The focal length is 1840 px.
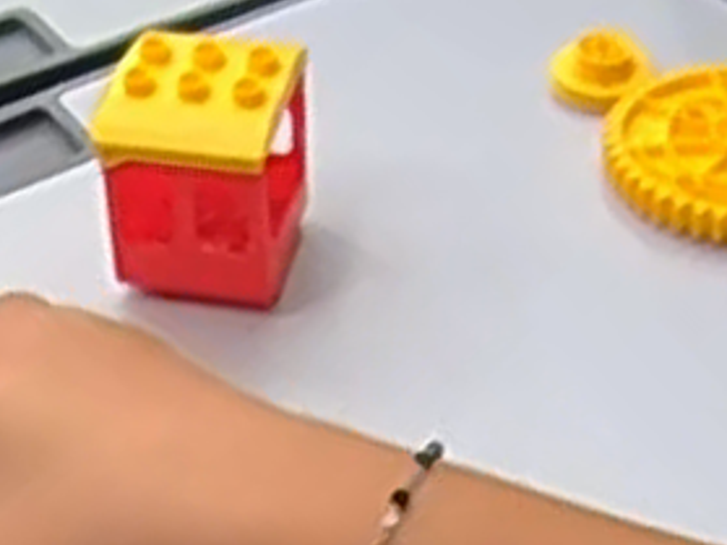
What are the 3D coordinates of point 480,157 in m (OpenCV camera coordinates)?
(0.037, -0.037, 0.605)

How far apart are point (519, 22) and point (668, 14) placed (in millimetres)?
53

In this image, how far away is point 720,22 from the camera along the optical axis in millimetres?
655

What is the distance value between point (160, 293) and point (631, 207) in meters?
0.147

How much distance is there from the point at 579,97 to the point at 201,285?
153 mm

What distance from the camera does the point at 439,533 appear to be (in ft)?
1.222

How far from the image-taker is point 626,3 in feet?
2.222

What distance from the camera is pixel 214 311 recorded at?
0.539 m

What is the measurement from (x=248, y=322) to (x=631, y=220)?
0.403ft

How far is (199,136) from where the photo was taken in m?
0.505

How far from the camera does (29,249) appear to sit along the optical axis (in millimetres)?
571

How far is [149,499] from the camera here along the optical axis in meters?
0.380

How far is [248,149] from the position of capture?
50.1 centimetres

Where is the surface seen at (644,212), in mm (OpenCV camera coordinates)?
(84, -18, 572)

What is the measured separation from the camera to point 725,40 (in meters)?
0.649

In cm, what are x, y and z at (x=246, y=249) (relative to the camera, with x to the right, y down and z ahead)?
(-3.4, -0.7, 53.1)

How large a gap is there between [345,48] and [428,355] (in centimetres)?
15.9
